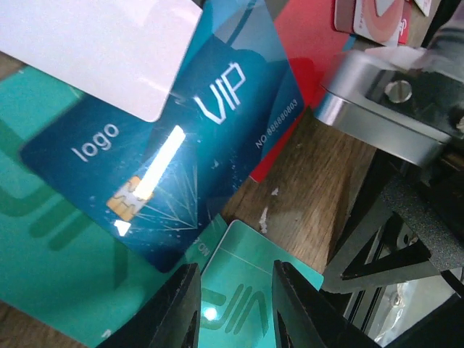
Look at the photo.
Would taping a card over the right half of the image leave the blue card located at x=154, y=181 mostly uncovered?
Yes.
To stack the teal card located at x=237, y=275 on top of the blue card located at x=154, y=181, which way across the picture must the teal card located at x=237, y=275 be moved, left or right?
Left.
